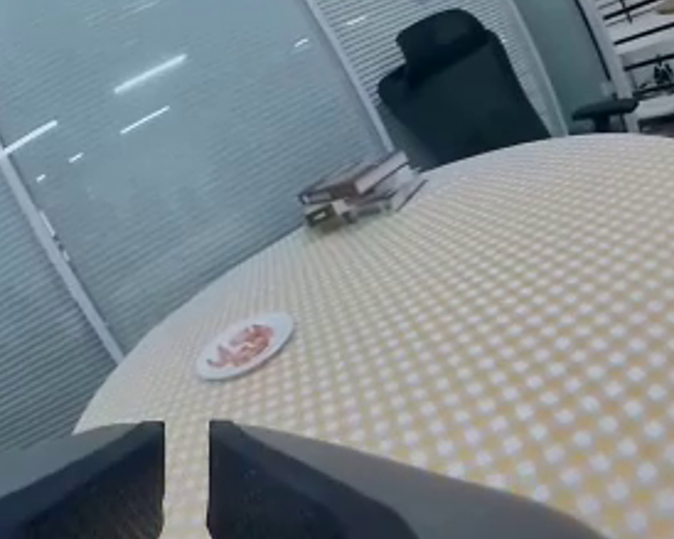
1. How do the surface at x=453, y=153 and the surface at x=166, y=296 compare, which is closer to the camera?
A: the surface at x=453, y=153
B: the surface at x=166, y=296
B
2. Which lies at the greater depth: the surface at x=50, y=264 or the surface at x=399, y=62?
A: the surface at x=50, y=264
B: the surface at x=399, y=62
B
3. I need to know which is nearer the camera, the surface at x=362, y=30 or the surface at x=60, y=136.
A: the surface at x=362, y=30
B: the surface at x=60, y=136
B
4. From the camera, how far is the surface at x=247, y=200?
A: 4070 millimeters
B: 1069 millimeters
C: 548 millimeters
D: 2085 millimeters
B
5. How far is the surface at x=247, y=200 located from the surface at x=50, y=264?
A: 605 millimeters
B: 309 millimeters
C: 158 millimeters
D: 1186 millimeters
A
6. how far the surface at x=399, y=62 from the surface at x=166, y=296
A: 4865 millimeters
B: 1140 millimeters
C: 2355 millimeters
B
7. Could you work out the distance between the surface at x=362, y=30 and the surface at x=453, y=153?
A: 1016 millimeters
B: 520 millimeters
B
